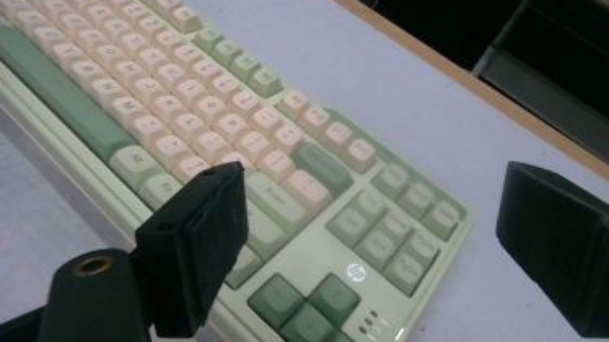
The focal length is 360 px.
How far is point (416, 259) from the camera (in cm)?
19.3
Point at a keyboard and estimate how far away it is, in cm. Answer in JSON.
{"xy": [142, 95], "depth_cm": 20.8}
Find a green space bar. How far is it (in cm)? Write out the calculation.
Location: (44, 78)
Edges: (47, 105), (71, 81)
Apparent size = sqrt((71 - 47)^2 + (105 - 81)^2) = 34 px
Physical size: about 1.8 cm
Depth = focal length * physical size / apparent size = 360 * 1.8 / 34 = 19.1 cm
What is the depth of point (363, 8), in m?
0.520
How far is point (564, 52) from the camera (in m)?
1.400
